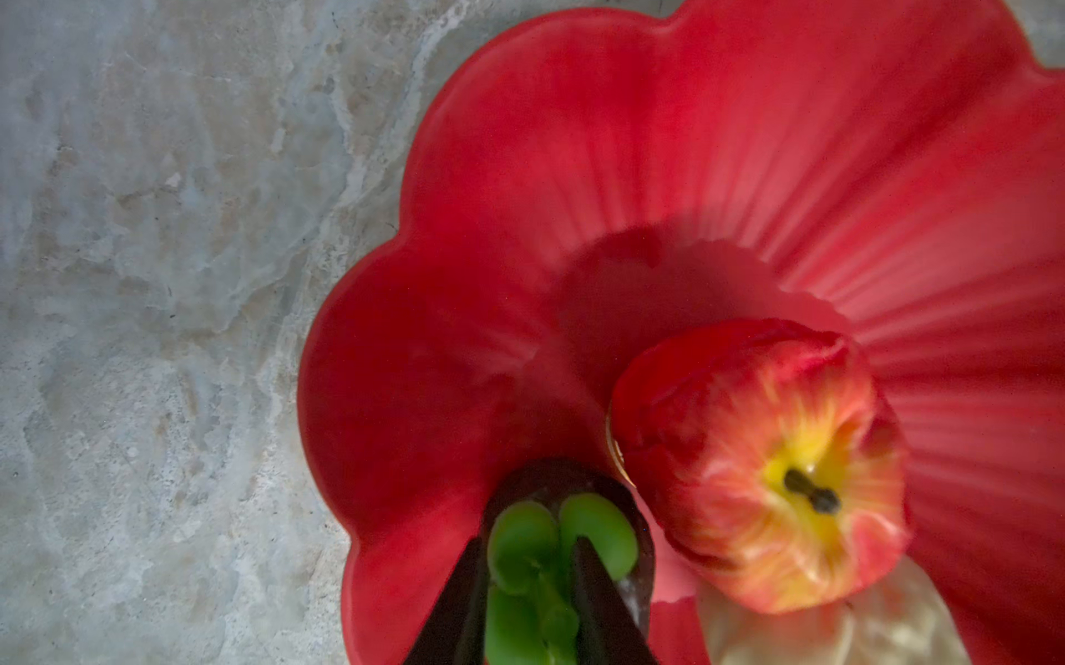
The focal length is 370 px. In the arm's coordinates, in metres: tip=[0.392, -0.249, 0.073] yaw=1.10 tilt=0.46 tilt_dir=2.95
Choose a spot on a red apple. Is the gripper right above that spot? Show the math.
Red apple: pixel (756, 435)
Spot straight below the gripper: (522, 557)
Gap right in the image ≈ 0.051 m
Gap up in the image ≈ 0.033 m
Image right, in the arm's axes = (cos(yaw), sin(yaw)) = (cos(1.10), sin(1.10)) = (0.454, 0.891)
Image up, in the arm's axes = (-sin(yaw), cos(yaw)) = (-0.891, 0.454)
Move = gap right × image right + gap up × image up = 0.051 × (0.454, 0.891) + 0.033 × (-0.891, 0.454) = (-0.006, 0.060) m
Goal = tip + move = (0.392, -0.249) + (-0.006, 0.060) = (0.386, -0.189) m
Length of the move = √((-0.006)² + 0.060²) = 0.060 m
Lined up (within 0.02 m)? 0.060 ≥ 0.02, so no
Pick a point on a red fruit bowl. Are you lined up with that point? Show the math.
Red fruit bowl: pixel (800, 160)
Spot straight below the gripper: (522, 557)
Gap right in the image ≈ 0.085 m
Gap up in the image ≈ 0.104 m
Image right, in the arm's axes = (cos(yaw), sin(yaw)) = (cos(1.10), sin(1.10)) = (0.454, 0.891)
Image up, in the arm's axes = (-sin(yaw), cos(yaw)) = (-0.891, 0.454)
Move = gap right × image right + gap up × image up = 0.085 × (0.454, 0.891) + 0.104 × (-0.891, 0.454) = (-0.054, 0.123) m
Goal = tip + move = (0.392, -0.249) + (-0.054, 0.123) = (0.338, -0.126) m
Length of the move = √((-0.054)² + 0.123²) = 0.134 m
Lined up (within 0.02 m)? 0.134 ≥ 0.02, so no
